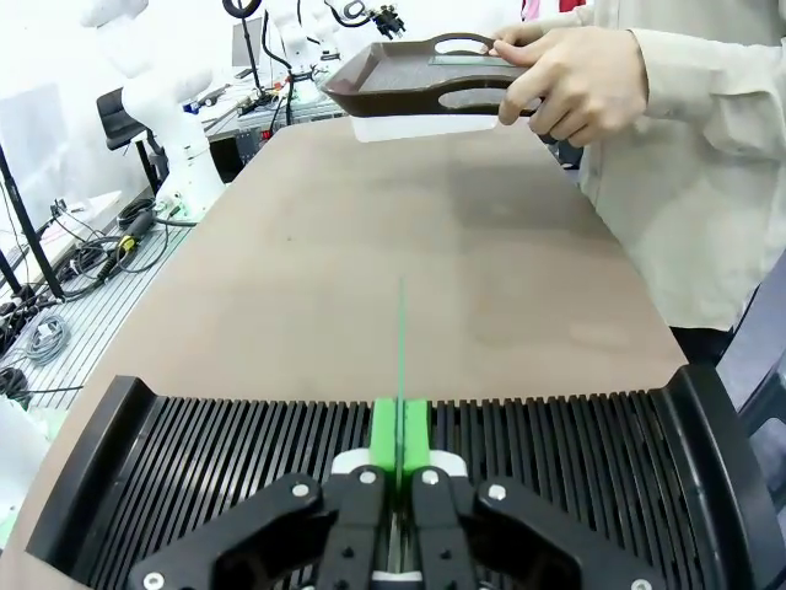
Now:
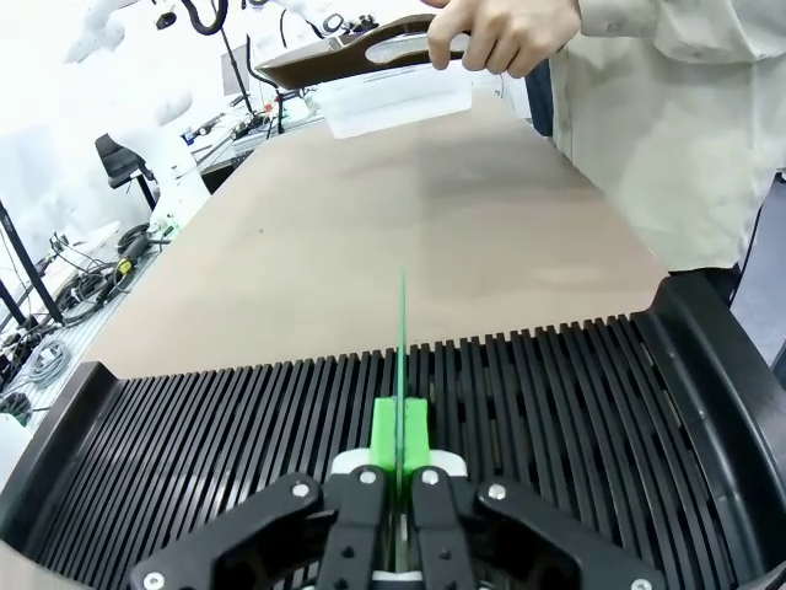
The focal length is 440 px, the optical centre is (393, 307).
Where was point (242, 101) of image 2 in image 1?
[250, 74]
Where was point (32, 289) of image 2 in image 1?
[28, 254]
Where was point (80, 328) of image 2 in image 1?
[79, 305]
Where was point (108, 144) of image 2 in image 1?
[111, 104]
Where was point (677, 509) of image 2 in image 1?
[670, 561]
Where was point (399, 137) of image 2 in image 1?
[424, 150]
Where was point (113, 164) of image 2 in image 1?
[113, 124]
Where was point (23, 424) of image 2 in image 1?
[25, 409]
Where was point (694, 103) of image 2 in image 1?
[724, 183]
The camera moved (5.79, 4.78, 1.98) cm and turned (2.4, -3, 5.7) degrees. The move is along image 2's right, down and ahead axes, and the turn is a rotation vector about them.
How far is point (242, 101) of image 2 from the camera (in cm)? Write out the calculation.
In image 1: (250, 74)
Lens distortion: too large to triangulate
Depth: about 269.5 cm
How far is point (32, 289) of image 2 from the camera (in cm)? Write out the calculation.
In image 1: (28, 254)
Lens distortion: too large to triangulate
Depth: about 103.8 cm
